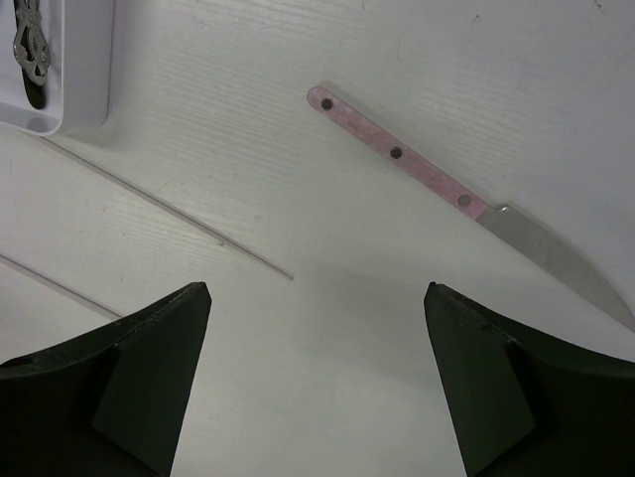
1. depth of the pink-handled knife seen at 397,154
about 21.6 cm
2. depth of the worktop seen at 248,60
about 21.6 cm
3. depth of the point at 99,459
about 7.8 cm
4. depth of the point at 45,307
about 30.3 cm
5. depth of the point at 372,429
about 28.7 cm
